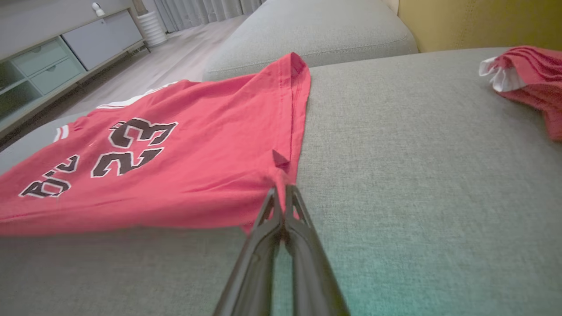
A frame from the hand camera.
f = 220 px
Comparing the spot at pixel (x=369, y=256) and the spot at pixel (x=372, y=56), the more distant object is the spot at pixel (x=372, y=56).
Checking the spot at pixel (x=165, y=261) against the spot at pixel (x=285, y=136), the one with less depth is the spot at pixel (x=165, y=261).
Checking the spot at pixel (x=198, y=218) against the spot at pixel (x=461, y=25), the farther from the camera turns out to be the spot at pixel (x=461, y=25).
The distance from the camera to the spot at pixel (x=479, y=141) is 0.16 m.
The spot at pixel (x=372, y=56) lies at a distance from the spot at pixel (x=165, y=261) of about 0.53 m.
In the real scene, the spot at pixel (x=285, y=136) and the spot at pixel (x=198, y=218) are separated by 0.10 m, point to point.
